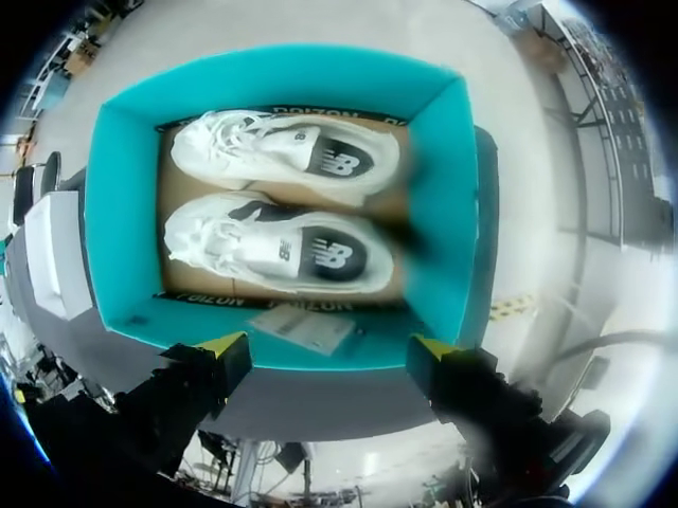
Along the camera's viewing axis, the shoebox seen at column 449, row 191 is 0.192 metres out.
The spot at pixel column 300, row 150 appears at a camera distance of 0.190 metres.
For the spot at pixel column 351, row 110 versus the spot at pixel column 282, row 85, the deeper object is the spot at pixel column 351, row 110.
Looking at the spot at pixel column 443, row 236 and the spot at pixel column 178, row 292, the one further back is the spot at pixel column 178, row 292.
